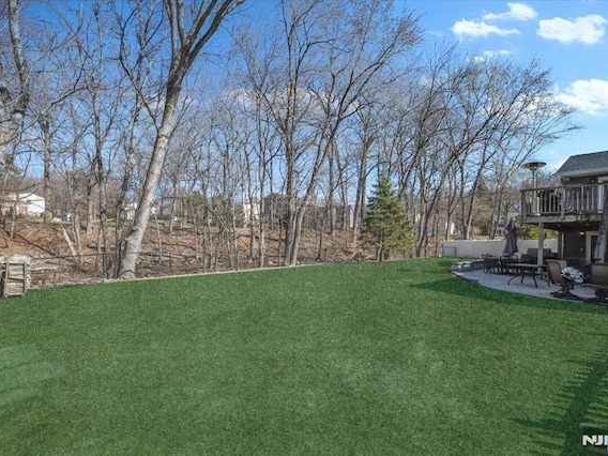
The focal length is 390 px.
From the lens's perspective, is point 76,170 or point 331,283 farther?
point 76,170

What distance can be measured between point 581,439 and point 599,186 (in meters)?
9.70

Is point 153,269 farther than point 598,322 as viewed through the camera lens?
Yes

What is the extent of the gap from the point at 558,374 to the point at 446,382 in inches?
45.7

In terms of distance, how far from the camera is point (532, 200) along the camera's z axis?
10982mm

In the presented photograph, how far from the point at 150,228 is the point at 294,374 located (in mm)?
21941

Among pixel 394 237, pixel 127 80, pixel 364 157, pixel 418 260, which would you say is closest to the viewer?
pixel 418 260

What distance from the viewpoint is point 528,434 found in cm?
286

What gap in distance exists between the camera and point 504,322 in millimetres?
5570

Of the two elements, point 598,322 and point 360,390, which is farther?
point 598,322

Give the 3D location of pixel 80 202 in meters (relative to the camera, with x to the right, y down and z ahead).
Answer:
(-12.16, -1.37, 21.24)

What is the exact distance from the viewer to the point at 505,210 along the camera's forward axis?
38.0 m

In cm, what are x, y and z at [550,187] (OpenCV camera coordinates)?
(682, -111, 1073)

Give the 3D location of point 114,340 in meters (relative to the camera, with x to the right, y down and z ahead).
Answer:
(-2.47, 1.47, 5.07)

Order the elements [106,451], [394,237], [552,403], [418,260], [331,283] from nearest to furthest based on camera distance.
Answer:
[106,451] → [552,403] → [331,283] → [418,260] → [394,237]

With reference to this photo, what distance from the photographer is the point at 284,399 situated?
347 cm

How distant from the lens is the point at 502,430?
2.92 meters

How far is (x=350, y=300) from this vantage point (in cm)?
695

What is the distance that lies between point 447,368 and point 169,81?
10910mm

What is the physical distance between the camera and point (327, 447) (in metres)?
2.78

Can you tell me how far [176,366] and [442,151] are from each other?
23.2 m

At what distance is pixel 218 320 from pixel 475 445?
398 cm

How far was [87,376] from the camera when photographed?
13.2 ft
